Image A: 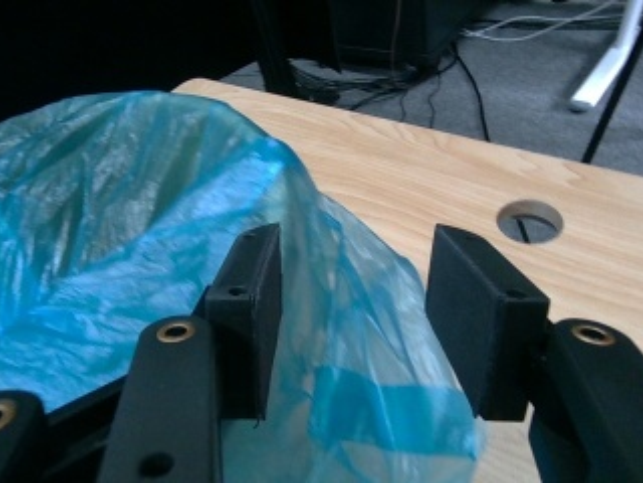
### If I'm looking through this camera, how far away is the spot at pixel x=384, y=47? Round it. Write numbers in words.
one hundred fifty-four centimetres

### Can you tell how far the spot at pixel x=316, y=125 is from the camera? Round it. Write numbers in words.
fifty-two centimetres

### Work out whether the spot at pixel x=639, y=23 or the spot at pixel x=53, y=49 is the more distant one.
the spot at pixel x=639, y=23

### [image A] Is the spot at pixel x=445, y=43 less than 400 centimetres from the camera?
yep

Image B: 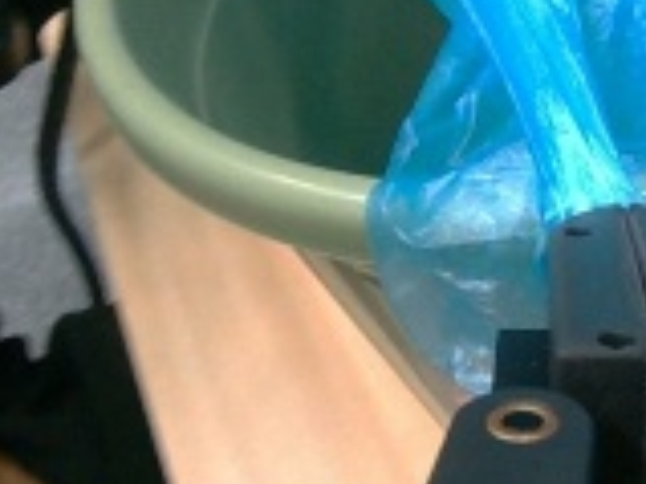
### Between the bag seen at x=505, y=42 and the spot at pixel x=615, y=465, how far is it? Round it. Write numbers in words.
eight centimetres

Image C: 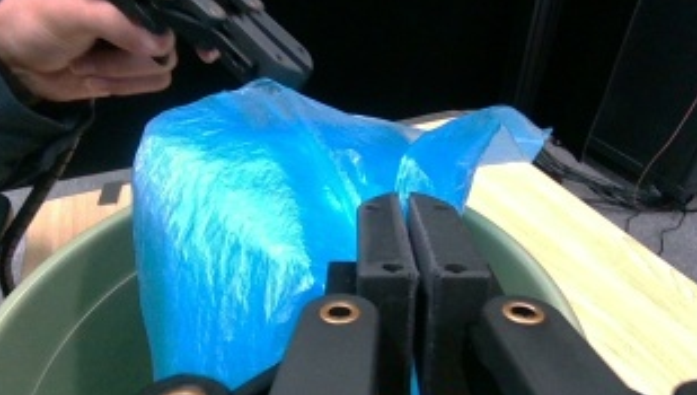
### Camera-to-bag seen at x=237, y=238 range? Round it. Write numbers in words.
twelve centimetres

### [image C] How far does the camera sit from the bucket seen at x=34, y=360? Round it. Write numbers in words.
eighteen centimetres

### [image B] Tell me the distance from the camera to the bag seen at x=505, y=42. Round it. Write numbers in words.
thirteen centimetres

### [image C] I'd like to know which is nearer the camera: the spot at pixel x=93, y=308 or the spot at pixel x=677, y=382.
the spot at pixel x=93, y=308

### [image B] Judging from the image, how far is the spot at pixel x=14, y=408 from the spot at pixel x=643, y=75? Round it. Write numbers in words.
thirty-five centimetres

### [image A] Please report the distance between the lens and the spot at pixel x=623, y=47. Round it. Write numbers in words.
one hundred forty-five centimetres

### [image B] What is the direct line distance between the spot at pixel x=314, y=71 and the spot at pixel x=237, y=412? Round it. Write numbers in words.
fifteen centimetres

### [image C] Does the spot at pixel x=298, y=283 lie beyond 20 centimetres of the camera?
nope

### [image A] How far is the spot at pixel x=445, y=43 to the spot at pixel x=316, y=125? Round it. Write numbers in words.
one hundred thirty-six centimetres

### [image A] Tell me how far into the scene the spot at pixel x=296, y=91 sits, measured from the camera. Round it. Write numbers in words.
one hundred sixty-eight centimetres

